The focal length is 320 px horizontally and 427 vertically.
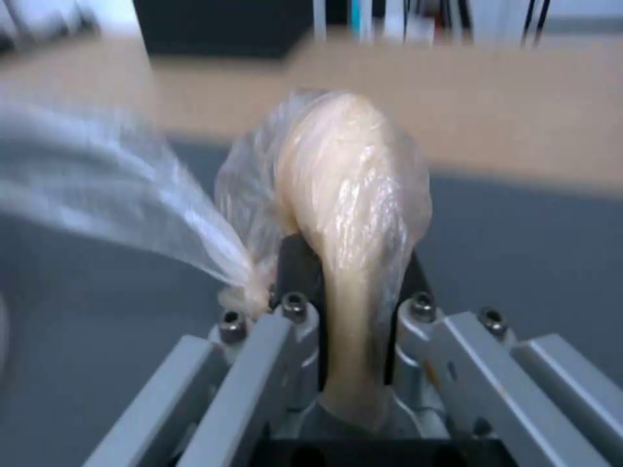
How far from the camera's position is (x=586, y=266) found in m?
0.15

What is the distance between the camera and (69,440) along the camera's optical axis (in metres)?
0.12

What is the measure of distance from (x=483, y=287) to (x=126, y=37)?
1.705 feet

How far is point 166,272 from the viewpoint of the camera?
0.524ft

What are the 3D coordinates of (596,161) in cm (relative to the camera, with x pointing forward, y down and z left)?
(19.3, -3.3, -17.2)

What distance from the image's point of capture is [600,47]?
303 millimetres

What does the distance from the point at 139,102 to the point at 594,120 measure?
37.3 cm

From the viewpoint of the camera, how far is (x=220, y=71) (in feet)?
1.09

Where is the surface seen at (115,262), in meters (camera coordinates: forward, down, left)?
(0.165, 0.011, 0.104)

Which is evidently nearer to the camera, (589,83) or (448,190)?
(448,190)

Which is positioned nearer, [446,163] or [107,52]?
[446,163]

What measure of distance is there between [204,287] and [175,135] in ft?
0.46

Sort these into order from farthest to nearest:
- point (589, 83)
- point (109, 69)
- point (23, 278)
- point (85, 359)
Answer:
point (109, 69) → point (589, 83) → point (23, 278) → point (85, 359)

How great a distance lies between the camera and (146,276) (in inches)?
6.29

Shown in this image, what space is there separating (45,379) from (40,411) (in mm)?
11

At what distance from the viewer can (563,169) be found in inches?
7.52

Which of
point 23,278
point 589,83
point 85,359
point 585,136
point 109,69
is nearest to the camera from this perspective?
point 85,359

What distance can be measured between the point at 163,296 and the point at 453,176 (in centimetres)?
17.0

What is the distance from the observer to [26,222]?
0.637ft

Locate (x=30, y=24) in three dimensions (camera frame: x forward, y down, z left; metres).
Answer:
(0.531, -0.265, 0.479)

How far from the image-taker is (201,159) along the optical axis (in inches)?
8.82

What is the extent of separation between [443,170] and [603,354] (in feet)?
0.34

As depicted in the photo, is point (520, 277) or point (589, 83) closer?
point (520, 277)
